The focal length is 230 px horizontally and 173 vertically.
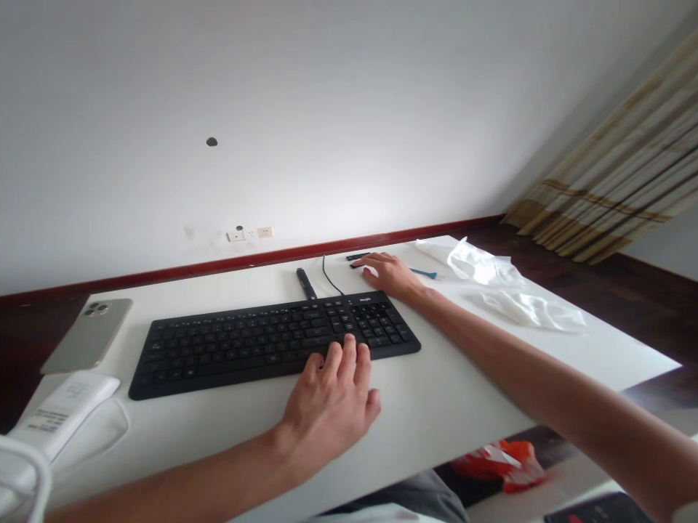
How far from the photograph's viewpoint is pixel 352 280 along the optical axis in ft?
1.63

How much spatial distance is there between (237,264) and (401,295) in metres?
1.44

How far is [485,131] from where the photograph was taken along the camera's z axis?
1.43 metres

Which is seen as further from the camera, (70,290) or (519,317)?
(70,290)

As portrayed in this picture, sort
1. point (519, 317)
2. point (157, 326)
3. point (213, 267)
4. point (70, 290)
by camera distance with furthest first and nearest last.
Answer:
point (213, 267)
point (70, 290)
point (519, 317)
point (157, 326)

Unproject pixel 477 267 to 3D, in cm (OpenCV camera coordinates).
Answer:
(27.1, 1.7, 56.9)

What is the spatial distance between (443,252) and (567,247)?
190.9cm

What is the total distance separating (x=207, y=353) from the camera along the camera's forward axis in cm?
30.3

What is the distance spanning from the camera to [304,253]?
1623 millimetres

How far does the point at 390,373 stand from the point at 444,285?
274mm

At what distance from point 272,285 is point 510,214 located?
2.29 meters

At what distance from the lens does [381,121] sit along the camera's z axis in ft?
4.27

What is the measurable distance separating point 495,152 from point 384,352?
174.0 cm

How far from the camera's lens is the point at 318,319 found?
0.39m

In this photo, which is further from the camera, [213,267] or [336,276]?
[213,267]

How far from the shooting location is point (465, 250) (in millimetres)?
614

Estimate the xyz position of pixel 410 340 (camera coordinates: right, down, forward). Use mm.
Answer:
(93, 166, 389)

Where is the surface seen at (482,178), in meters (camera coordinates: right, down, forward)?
(0.809, -0.686, 1.630)

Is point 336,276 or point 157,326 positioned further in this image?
point 336,276

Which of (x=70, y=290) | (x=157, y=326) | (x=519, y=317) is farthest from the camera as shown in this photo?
(x=70, y=290)

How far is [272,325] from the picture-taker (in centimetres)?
36.1

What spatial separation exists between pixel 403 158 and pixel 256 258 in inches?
49.46

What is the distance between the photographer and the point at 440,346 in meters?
0.40
